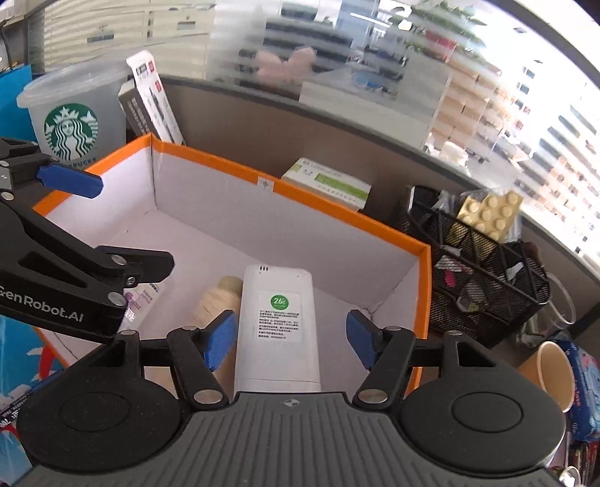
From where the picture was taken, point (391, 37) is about 20.7 centimeters away.
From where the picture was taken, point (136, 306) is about 19.4 centimeters away.
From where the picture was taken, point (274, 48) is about 26.0 centimeters away.
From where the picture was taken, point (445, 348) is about 7.2 centimeters away.
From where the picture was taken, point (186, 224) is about 30.6 centimeters away.
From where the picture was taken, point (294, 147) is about 32.4 centimeters away.
